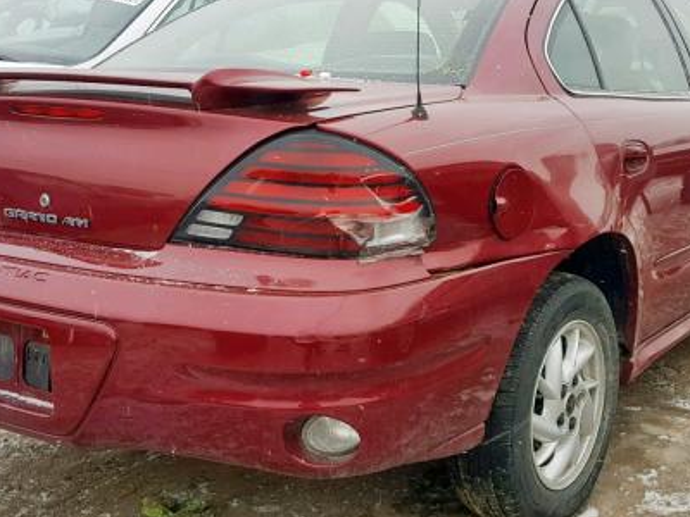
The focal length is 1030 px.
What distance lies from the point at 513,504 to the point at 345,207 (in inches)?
35.7

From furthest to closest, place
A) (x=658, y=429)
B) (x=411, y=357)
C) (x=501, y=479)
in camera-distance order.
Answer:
1. (x=658, y=429)
2. (x=501, y=479)
3. (x=411, y=357)

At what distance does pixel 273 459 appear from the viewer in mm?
2113

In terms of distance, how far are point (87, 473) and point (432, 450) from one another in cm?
123

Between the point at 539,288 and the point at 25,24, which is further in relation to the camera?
the point at 25,24

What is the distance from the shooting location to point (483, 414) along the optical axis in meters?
2.33

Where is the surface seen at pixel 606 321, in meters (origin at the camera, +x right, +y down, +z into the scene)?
(0.70, 0.17, 2.74)

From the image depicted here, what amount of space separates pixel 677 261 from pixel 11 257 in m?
1.91

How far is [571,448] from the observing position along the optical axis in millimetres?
2688

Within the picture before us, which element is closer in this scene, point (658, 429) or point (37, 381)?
point (37, 381)

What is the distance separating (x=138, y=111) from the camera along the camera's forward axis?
7.17 feet

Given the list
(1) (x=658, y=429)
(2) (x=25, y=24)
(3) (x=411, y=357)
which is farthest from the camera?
(2) (x=25, y=24)

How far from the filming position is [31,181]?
89.9 inches

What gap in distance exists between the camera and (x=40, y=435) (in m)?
2.30

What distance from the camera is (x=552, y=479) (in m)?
2.62

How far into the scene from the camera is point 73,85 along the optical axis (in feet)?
7.89

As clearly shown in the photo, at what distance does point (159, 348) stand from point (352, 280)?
0.41 meters

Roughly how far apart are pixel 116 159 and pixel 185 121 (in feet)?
0.57

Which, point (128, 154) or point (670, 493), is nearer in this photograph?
point (128, 154)

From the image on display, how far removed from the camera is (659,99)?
3.09 m

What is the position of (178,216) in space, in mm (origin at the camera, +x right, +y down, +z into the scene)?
(-341, -87, 2123)

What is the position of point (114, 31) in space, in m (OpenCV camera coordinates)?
(-1.19, -1.18, 5.33)

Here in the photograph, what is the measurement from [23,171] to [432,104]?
3.03ft
